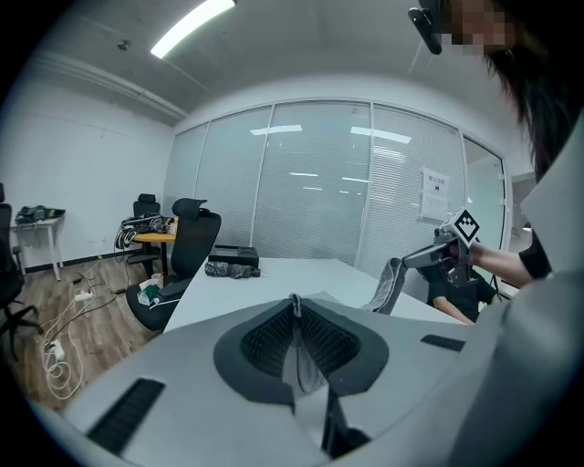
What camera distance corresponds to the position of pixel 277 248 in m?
1.398

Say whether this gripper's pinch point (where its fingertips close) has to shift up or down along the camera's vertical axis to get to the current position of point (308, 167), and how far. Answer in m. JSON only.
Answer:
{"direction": "up", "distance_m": 0.686}

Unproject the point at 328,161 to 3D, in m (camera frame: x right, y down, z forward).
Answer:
(0.340, -0.670, 1.191)

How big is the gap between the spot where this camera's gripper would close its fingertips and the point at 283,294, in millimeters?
458

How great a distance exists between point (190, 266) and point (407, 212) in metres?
1.840

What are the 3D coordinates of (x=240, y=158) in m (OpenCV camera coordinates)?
(-0.619, -0.886, 1.459)

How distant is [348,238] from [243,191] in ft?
3.985

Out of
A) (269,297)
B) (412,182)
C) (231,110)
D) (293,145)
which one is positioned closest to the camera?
(269,297)

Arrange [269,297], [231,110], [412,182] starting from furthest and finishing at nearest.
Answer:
[231,110], [412,182], [269,297]

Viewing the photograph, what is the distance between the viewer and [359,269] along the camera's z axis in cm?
118.3

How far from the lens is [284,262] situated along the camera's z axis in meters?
0.906

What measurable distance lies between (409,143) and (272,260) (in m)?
1.632

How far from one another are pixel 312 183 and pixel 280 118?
0.895 metres

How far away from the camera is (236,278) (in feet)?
1.908

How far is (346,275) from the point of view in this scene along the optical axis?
78.7 cm

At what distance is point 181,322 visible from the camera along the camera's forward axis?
27.0cm

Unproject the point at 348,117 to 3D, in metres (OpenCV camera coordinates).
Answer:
(0.557, -1.168, 1.091)

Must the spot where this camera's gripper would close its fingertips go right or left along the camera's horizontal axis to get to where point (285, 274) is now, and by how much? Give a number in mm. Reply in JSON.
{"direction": "left", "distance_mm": 49}

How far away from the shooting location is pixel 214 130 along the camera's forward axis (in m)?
1.558

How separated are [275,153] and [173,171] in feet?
6.512

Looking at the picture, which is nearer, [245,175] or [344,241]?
[344,241]

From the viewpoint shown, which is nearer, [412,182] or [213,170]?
[412,182]

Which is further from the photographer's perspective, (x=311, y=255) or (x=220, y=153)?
(x=220, y=153)

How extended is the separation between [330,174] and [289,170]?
0.407m

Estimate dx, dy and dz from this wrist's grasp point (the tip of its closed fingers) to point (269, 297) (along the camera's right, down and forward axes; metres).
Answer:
(-0.094, 0.190, 0.373)

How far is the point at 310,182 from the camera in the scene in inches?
49.52

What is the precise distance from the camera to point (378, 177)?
1078 millimetres
